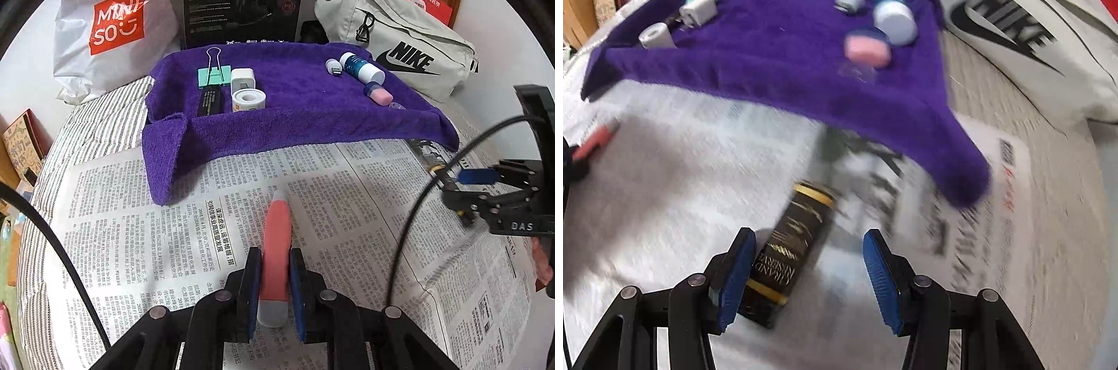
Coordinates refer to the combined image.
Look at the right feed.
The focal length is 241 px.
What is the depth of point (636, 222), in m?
0.123
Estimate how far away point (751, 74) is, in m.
0.135
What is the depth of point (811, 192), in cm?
13.0
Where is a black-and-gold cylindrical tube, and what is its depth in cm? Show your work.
Position in the image: (792, 251)
Opposite edges: (765, 243), (804, 264)
Apparent size = sqrt((804 - 765)^2 + (264 - 243)^2) = 44 px
True size: about 2.2 cm
Depth = focal length * true size / apparent size = 241 * 2.2 / 44 = 12.1 cm
